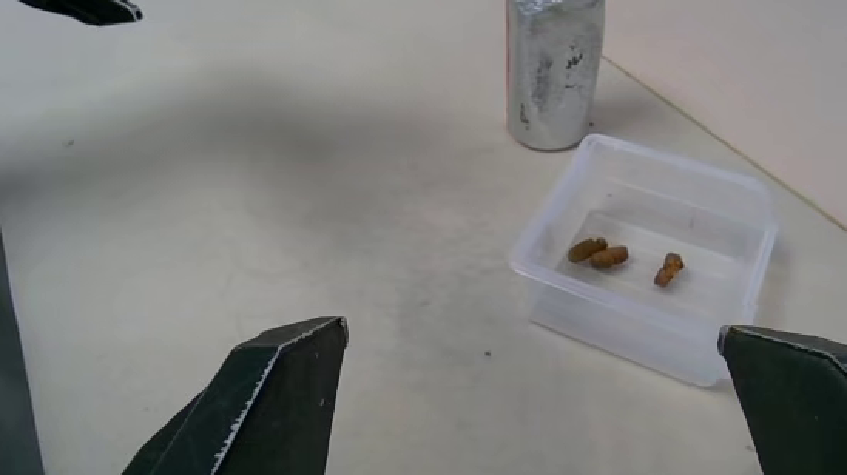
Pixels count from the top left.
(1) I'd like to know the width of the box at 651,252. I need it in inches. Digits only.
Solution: 4
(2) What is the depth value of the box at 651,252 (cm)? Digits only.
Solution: 32
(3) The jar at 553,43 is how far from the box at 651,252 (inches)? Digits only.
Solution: 5
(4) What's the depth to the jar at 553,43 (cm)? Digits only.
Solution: 33
